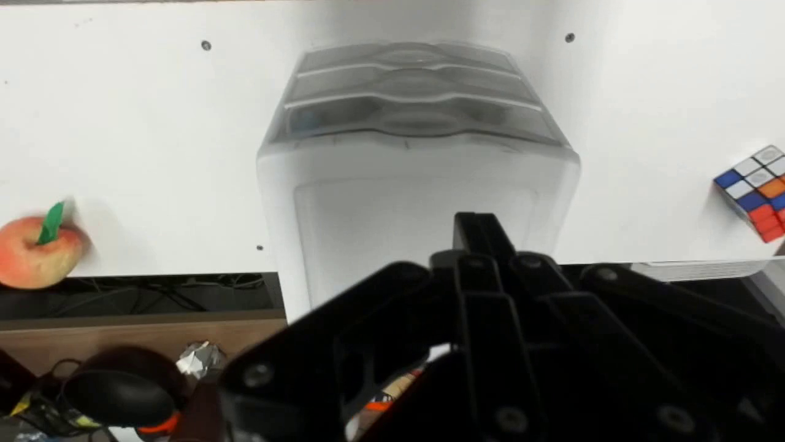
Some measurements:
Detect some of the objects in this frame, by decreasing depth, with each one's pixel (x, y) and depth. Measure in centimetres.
1. black pan: [128, 386], 72.1 cm
2. crumpled silver foil: [198, 359], 71.6 cm
3. peach with green leaf: [35, 252], 43.6 cm
4. rubik's cube: [755, 187], 43.3 cm
5. white plastic drawer unit: [368, 158], 23.8 cm

